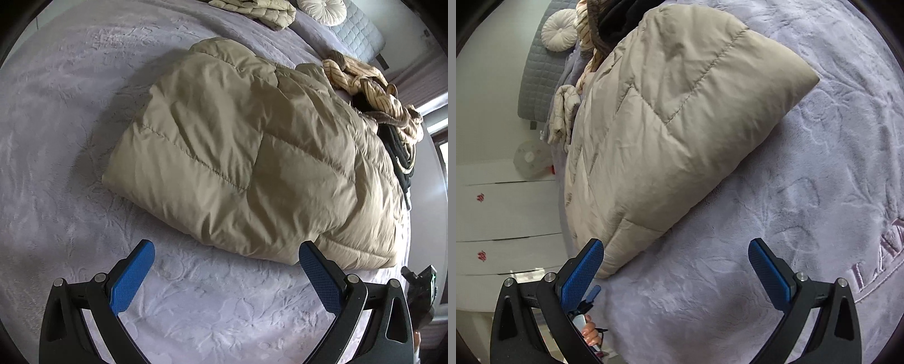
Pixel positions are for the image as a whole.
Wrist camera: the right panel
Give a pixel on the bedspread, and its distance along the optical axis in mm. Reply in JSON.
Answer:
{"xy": [792, 224], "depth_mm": 102}

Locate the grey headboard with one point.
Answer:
(539, 70)

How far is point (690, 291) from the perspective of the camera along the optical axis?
181 mm

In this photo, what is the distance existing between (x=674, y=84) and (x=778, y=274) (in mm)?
120

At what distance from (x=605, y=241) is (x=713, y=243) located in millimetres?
126

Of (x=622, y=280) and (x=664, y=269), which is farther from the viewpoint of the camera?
(x=622, y=280)

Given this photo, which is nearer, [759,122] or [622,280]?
[759,122]

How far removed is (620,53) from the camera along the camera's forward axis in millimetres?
132

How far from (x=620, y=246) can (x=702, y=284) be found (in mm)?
100

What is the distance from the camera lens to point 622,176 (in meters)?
0.125

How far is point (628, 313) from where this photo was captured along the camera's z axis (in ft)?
1.053

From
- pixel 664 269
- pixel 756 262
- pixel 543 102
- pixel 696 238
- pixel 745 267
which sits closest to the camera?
pixel 756 262

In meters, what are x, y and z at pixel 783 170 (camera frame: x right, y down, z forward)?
(0.076, -0.014, 0.104)

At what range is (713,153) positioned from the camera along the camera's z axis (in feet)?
0.294

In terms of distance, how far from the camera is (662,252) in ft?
0.706

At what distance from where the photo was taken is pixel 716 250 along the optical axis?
152 mm

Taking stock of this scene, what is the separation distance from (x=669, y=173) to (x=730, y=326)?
17.2 cm

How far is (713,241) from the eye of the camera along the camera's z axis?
0.155m

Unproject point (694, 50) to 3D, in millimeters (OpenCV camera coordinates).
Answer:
(11, -83, 77)
